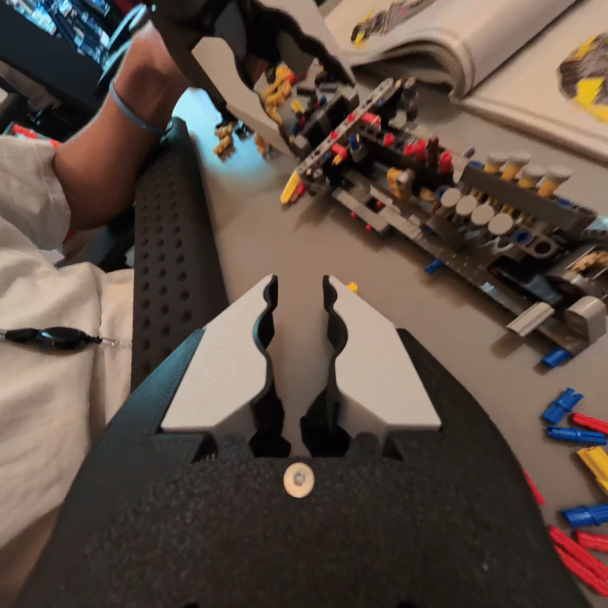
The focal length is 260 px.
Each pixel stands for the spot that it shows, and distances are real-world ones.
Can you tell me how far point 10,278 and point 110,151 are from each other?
0.610ft

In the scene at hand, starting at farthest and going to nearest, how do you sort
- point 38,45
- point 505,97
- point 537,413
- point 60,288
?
point 38,45, point 60,288, point 505,97, point 537,413

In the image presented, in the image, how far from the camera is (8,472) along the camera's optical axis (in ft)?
0.528

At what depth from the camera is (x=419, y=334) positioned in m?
0.140

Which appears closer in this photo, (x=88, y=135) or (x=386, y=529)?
(x=386, y=529)

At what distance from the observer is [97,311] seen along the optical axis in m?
0.268

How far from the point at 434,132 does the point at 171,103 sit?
28.6 centimetres

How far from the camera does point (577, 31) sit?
0.507 feet

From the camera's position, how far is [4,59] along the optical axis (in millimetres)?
822

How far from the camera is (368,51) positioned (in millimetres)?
238

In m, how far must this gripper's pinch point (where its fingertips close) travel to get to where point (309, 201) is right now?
0.096

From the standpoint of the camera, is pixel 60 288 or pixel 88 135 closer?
pixel 60 288

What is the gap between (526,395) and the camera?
111mm

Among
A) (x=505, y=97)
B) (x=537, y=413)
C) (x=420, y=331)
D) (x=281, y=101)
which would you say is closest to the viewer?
(x=537, y=413)

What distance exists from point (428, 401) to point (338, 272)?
11.9 cm

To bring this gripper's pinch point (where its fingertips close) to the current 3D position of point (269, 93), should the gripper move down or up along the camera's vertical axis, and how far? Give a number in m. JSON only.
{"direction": "up", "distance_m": 0.235}

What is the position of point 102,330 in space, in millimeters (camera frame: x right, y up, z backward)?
(-205, -27, -259)

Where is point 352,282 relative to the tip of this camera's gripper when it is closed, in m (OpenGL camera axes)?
(0.033, -0.001, -0.016)

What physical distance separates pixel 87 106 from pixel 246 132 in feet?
3.703

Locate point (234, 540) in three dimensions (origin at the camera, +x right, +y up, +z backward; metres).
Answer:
(-0.011, -0.039, -0.042)

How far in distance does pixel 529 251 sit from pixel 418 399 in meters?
0.084

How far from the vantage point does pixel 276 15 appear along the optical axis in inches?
7.49

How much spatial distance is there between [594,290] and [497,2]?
0.615 feet

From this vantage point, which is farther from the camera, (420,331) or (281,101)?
(281,101)

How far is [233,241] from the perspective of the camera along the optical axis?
9.59 inches

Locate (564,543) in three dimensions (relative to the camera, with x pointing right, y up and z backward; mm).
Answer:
(91, -84, -89)

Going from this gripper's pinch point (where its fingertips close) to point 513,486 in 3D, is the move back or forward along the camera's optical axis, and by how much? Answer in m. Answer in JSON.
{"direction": "back", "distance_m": 0.100}
